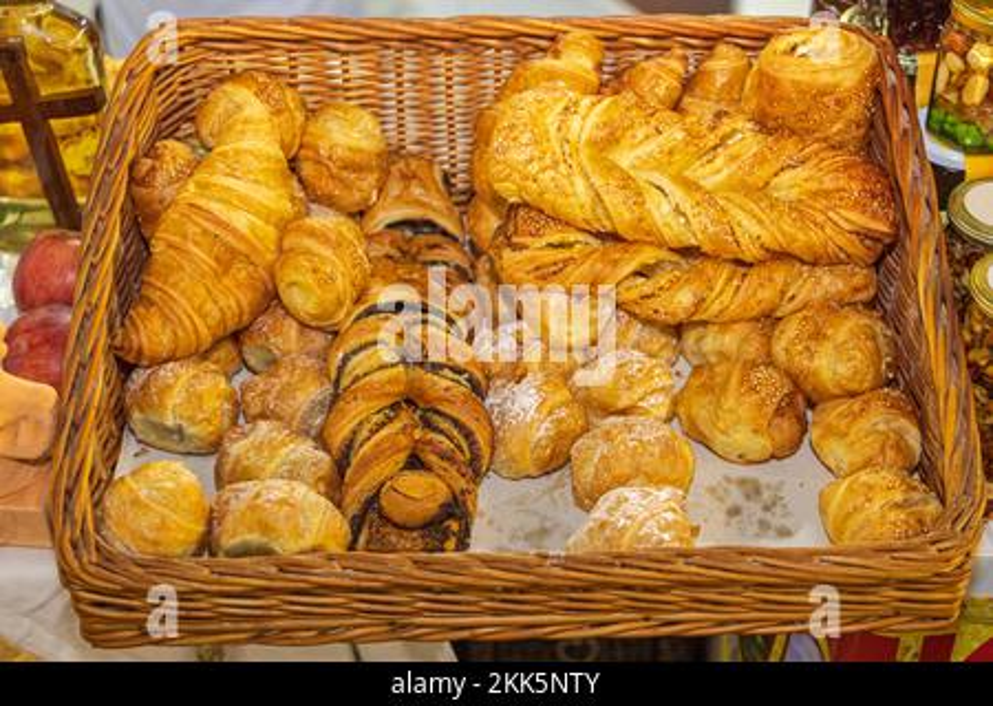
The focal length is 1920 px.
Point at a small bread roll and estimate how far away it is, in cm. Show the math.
Position in the image: (274, 519)
Edges: (212, 519), (347, 523)
Size in pixels = sqrt((347 - 212)^2 + (523 - 519)^2) = 135 px
Physical size ≈ 8.3 cm
Depth = focal length * physical size / size in pixels = 1920 * 8.3 / 135 = 118.0 cm
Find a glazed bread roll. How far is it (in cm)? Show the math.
Position in the image: (815, 84)
Edges: (749, 78), (874, 91)
Size in pixels = sqrt((874 - 749)^2 + (91 - 78)^2) = 126 px
Physical size ≈ 8.7 cm
Depth = focal length * physical size / size in pixels = 1920 * 8.7 / 126 = 132.6 cm
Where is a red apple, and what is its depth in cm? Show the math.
Position in the image: (47, 270)
Edges: (25, 309), (67, 230)
Size in pixels = sqrt((67 - 25)^2 + (309 - 230)^2) = 89 px
Physical size ≈ 6.3 cm
Depth = focal length * physical size / size in pixels = 1920 * 6.3 / 89 = 135.9 cm
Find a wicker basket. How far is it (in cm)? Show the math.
Position in the image: (490, 585)
Edges: (80, 301), (980, 479)
Size in pixels = sqrt((980 - 80)^2 + (479 - 301)^2) = 917 px
Physical size ≈ 56.2 cm
Depth = focal length * physical size / size in pixels = 1920 * 56.2 / 917 = 117.7 cm
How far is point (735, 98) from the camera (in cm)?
137.1
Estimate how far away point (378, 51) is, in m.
1.406
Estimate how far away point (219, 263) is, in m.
1.299
